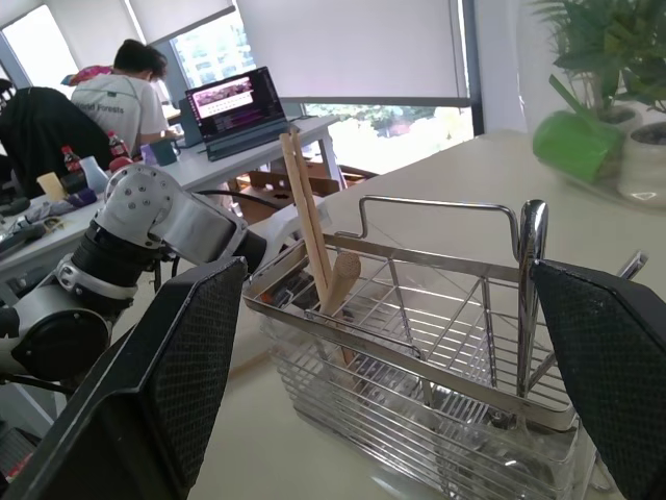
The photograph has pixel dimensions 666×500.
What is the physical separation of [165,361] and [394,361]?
154 mm

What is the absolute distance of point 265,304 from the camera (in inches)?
10.30

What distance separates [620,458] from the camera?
70 millimetres

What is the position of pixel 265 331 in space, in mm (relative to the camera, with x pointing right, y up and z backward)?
(-43, -57, -285)

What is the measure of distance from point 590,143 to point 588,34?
0.409 ft

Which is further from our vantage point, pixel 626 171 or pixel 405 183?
pixel 405 183

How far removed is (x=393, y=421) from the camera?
242 millimetres

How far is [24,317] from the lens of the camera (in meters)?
0.296

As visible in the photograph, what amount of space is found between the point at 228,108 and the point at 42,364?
54.53 inches

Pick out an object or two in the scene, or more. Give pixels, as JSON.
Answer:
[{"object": "metal spoon", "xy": [530, 273]}, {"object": "person", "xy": [124, 89]}]

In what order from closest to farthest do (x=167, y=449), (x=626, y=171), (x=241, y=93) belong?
(x=167, y=449)
(x=626, y=171)
(x=241, y=93)

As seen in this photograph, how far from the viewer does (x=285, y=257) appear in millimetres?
291

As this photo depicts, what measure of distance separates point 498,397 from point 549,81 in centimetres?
50.0

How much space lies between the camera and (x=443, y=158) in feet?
2.619

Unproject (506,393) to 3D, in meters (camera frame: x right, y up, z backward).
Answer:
(0.073, -0.059, -0.166)

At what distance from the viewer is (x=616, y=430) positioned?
7.1cm

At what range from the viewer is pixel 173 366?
0.063 m

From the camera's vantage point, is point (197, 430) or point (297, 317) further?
point (297, 317)
